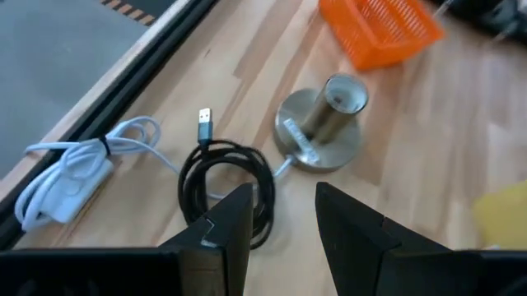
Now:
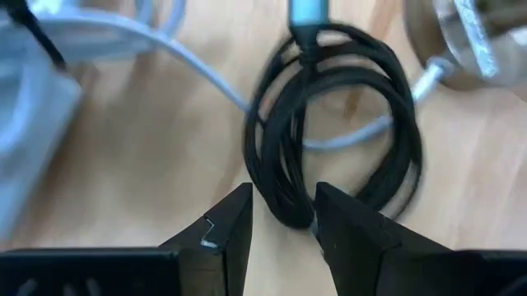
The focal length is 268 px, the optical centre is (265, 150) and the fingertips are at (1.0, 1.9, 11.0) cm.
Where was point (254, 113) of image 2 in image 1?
[181, 175]
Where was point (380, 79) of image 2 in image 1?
[243, 161]
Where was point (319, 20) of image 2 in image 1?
[207, 138]
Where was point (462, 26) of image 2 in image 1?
[296, 140]
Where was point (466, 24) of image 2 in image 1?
[297, 139]
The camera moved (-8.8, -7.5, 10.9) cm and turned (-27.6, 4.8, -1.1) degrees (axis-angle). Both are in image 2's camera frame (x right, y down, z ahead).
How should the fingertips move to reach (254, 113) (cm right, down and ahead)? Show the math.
Match in image 1: (181, 175)
Lens distortion: small
With the camera's turn undone = (181, 175) rotated by (27.6, -4.8, 1.1) degrees = (148, 37)
Disparity in x = 148 - 254 = -106 px
Pixels from centre = 148 - 265 = -117 px
Depth = (focal length * move right - pixels from centre * move ahead) / disparity = (268 * (-8.8) - (-117) * 10.9) / (-106) = (-2358.4 - (-1275.3)) / (-106) = -1083.1 / (-106) = 10.2 cm
Right of the camera = (x - centre x) * depth / focal length = (254 - 265) * 10.2 / 268 = -0.4 cm
Down from the camera = (y - centre y) * depth / focal length = (113 - 150) * 10.2 / 268 = -1.4 cm
From the fingertips = (right, down, depth) - fingertips = (-0.4, -1.4, 10.2) - (1.0, 1.9, 11.0) = (-1.4, -3.3, -0.8) cm
Would the fingertips close on that exact spot? no
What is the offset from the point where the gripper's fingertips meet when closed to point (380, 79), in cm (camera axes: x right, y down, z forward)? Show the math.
Match in image 1: (243, 161)
Lens distortion: small
With the camera's turn undone = (243, 161) rotated by (27.6, -4.8, 1.1) degrees = (217, 22)
Disparity in x = 217 - 380 = -163 px
Pixels from centre = 217 - 265 = -48 px
Depth = (focal length * move right - pixels from centre * move ahead) / disparity = (268 * (-8.8) - (-48) * 10.9) / (-163) = (-2358.4 - (-523.2)) / (-163) = -1835.2 / (-163) = 11.3 cm
Right of the camera = (x - centre x) * depth / focal length = (380 - 265) * 11.3 / 268 = 4.8 cm
Down from the camera = (y - centre y) * depth / focal length = (79 - 150) * 11.3 / 268 = -3.0 cm
From the fingertips = (right, down, depth) - fingertips = (4.8, -3.0, 11.3) - (1.0, 1.9, 11.0) = (3.8, -4.9, 0.3) cm
Would the fingertips close on that exact spot? no
